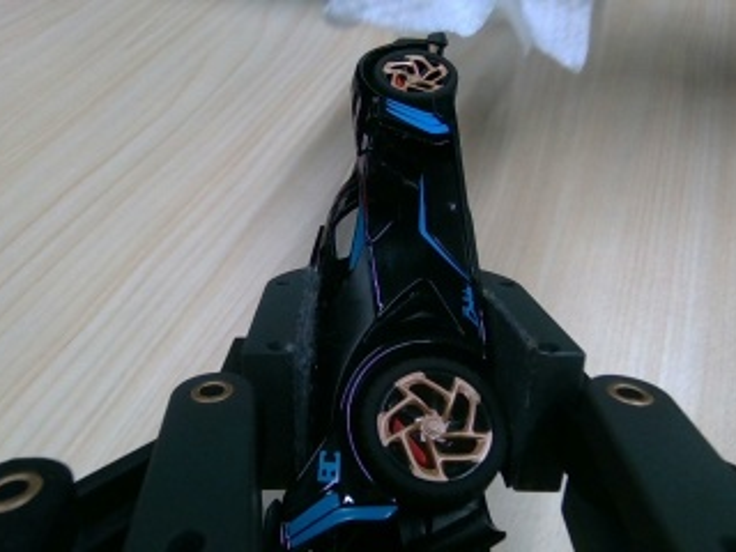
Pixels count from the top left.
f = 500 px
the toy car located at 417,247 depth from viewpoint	0.091 m
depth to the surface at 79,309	0.166 m
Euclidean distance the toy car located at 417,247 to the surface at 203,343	0.095 m
